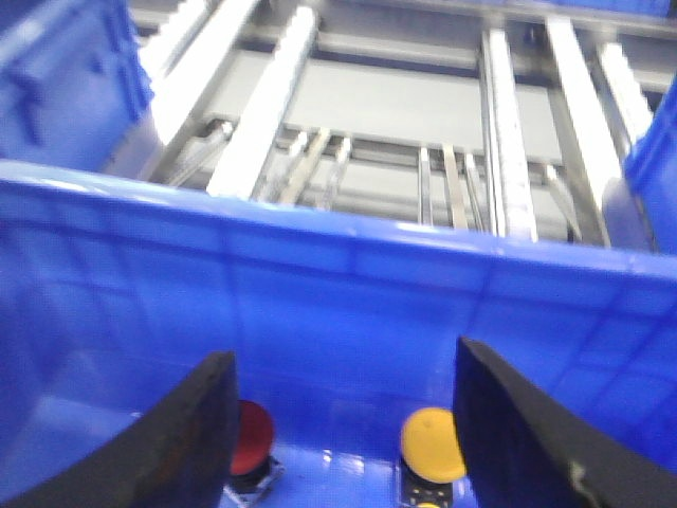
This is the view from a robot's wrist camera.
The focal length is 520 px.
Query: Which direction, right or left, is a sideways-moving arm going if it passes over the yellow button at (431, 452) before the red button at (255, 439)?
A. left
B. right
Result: A. left
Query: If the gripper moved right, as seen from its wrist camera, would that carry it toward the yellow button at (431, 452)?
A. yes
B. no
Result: A. yes
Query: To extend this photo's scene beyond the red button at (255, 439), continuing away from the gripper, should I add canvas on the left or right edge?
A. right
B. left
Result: B. left
